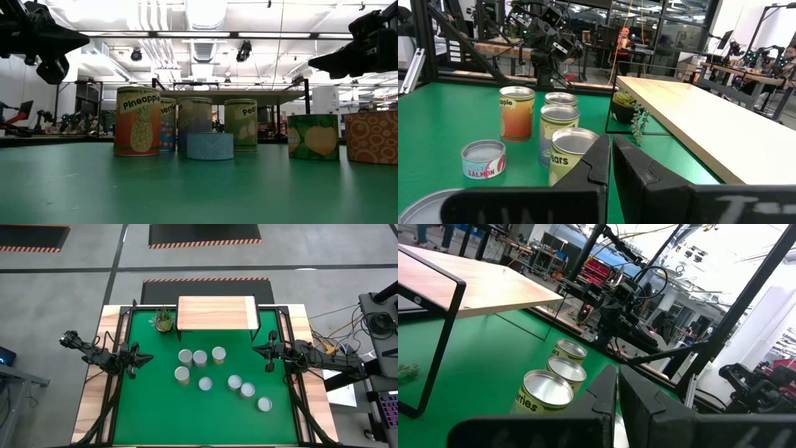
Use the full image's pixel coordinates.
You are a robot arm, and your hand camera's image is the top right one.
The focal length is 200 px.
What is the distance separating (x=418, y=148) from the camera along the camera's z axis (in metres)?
0.356

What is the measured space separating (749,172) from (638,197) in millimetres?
170

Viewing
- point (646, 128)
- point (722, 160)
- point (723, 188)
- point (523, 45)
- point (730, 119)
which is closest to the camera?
point (723, 188)

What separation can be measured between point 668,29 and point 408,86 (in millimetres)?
5066

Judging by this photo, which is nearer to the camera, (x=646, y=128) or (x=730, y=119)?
(x=730, y=119)

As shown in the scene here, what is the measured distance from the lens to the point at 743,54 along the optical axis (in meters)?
3.236

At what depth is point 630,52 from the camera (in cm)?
438.4

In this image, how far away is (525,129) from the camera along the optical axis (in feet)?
1.401

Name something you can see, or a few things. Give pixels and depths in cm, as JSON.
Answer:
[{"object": "cans", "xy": [566, 146], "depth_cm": 26.6}]

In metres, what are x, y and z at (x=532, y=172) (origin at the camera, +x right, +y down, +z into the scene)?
(-0.112, 0.107, 0.350)

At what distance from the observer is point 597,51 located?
4534mm

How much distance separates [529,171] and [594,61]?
174.51 inches

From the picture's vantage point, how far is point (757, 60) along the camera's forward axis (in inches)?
119.00

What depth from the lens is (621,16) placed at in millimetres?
4541

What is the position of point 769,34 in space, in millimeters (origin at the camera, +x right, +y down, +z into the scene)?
(2827, -1250, 3270)

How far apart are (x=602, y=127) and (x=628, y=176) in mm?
471

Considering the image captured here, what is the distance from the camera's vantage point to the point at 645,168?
68mm

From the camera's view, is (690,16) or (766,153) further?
(690,16)
